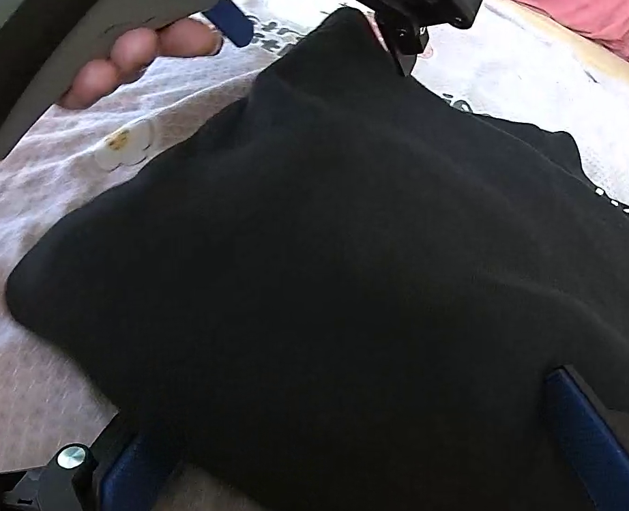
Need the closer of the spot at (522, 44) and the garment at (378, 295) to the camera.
The garment at (378, 295).
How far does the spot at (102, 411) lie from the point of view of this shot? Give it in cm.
8.8 centimeters.
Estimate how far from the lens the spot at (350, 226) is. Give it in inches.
4.6 inches.
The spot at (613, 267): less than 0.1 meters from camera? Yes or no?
No.
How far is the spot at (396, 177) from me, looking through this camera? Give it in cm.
13.1 centimeters.
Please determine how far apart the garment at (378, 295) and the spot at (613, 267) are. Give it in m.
0.107 meters.
